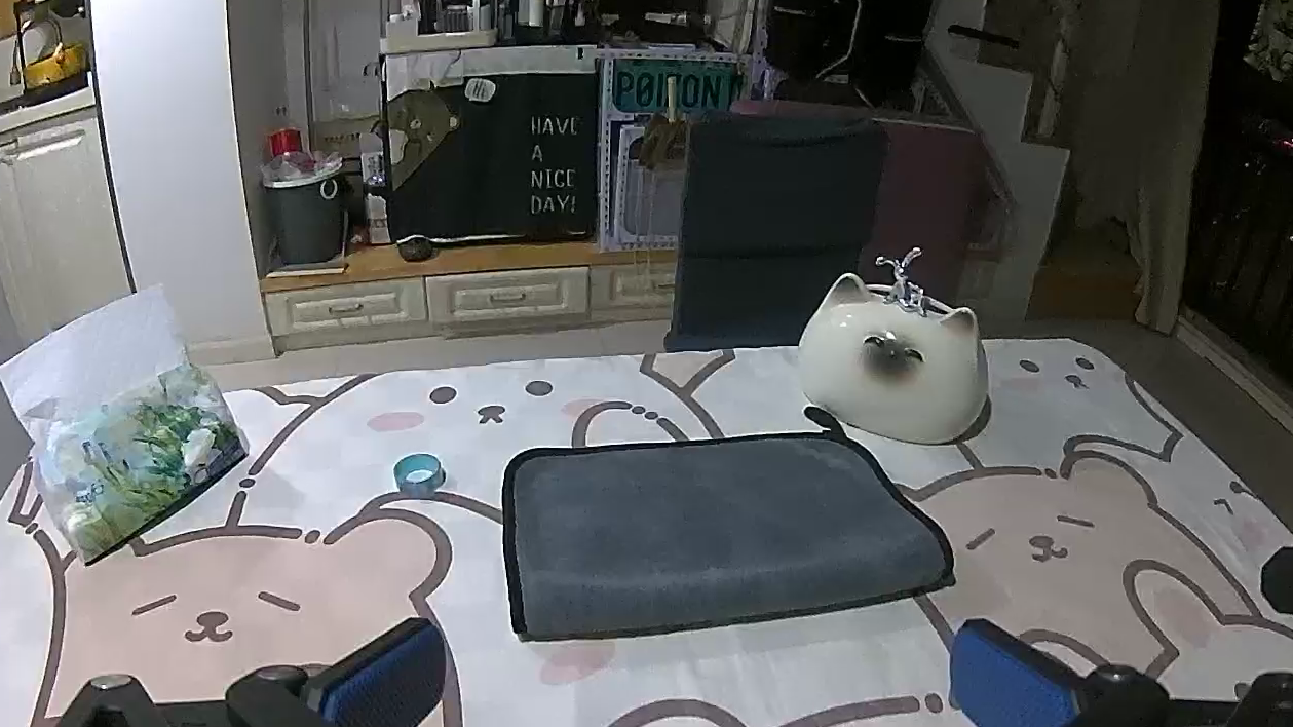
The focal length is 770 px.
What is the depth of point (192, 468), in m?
0.519
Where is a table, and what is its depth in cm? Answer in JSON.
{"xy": [290, 592], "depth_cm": 46.9}
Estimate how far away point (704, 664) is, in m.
0.459
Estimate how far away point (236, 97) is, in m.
1.643
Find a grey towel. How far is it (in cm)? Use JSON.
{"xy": [716, 531], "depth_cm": 54.2}
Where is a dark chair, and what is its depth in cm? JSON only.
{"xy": [777, 233], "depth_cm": 137.2}
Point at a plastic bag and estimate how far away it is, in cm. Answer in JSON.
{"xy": [125, 438], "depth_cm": 47.4}
